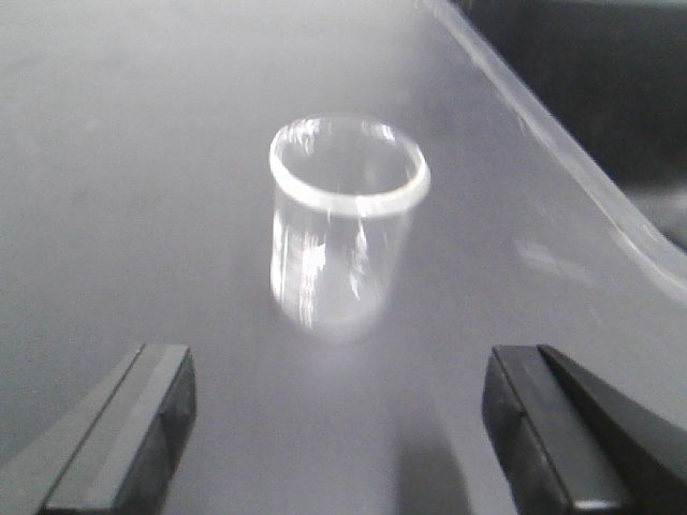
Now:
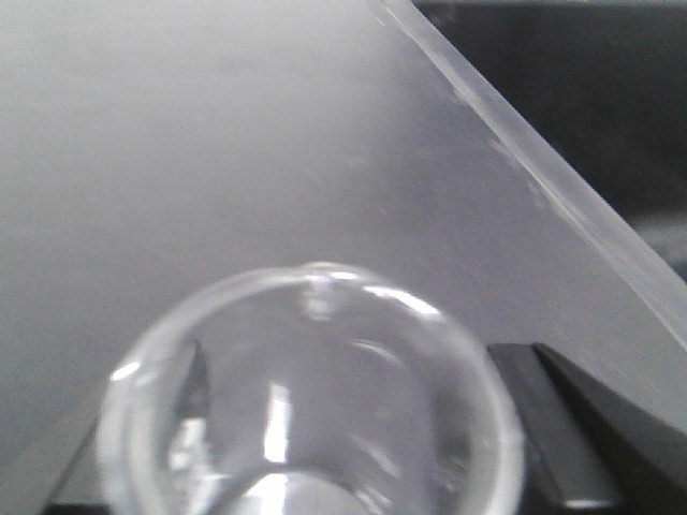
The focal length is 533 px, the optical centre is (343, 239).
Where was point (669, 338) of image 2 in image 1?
[590, 200]
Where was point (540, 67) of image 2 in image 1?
[540, 51]
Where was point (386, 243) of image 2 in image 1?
[422, 143]
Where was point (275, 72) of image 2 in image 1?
[338, 37]
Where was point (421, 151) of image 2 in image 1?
[445, 95]
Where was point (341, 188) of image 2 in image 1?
[391, 112]
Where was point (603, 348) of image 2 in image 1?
[549, 200]
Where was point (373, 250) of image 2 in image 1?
hidden
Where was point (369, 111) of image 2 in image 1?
[408, 67]
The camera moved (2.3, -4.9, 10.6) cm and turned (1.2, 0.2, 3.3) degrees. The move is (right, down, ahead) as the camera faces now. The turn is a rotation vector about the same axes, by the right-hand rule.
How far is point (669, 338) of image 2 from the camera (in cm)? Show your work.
Same point in image 1: (590, 200)
Lens distortion: small
Corrected for the turn = (590, 200) rotated by (-1.2, -0.2, -3.3) degrees = (585, 197)
Disparity in y = 197 - 338 = -141 px
Pixels from centre = 197 - 239 = -42 px
Depth = (focal length * move down - pixels from centre * move ahead) / disparity = (533 * (-4.9) - (-42) * 10.6) / (-141) = (-2611.7 - (-445.2)) / (-141) = -2166.5 / (-141) = 15.4 cm
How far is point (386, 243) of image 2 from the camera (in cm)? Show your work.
Same point in image 1: (422, 143)
Lens distortion: small
Corrected for the turn = (422, 143) rotated by (-1.2, -0.2, -3.3) degrees = (415, 150)
Disparity in y = 150 - 243 = -93 px
Pixels from centre = 150 - 239 = -89 px
Depth = (focal length * move down - pixels from centre * move ahead) / disparity = (533 * (-4.9) - (-89) * 10.6) / (-93) = (-2611.7 - (-943.4)) / (-93) = -1668.3 / (-93) = 17.9 cm
